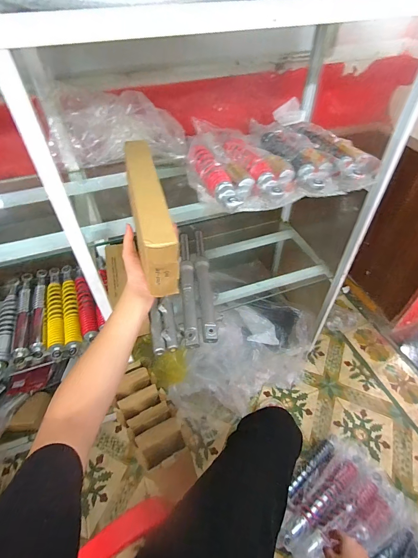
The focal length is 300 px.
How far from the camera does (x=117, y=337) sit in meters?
0.487

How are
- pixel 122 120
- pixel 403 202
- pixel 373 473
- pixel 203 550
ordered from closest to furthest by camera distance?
pixel 203 550 < pixel 122 120 < pixel 373 473 < pixel 403 202

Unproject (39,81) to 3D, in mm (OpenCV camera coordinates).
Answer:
(-383, -446, 667)

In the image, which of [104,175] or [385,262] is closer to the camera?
[104,175]

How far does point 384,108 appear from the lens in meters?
1.112

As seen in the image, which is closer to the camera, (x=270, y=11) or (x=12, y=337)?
(x=270, y=11)

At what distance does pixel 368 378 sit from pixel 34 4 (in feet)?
4.834

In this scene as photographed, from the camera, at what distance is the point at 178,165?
0.826 metres

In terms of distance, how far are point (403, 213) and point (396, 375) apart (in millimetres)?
673

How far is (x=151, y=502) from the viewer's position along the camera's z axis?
55.0 cm

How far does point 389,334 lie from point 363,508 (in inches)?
30.63

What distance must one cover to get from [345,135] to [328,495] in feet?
4.114

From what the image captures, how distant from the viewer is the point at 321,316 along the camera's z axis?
1129 millimetres

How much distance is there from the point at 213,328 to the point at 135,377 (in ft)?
0.888

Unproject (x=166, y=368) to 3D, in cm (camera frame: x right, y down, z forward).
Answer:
(-14.6, 30.9, 102.6)

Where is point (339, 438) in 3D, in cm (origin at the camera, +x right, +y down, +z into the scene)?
(47.7, 58.3, 108.0)

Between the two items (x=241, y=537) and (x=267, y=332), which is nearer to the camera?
(x=241, y=537)

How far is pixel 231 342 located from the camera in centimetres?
112.7

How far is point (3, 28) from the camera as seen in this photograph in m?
0.350

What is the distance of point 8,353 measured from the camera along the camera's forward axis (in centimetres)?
80.7

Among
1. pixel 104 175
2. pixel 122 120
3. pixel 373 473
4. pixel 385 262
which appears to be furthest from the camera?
pixel 385 262

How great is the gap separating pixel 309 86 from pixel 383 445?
1.238m

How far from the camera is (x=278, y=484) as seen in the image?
0.589m
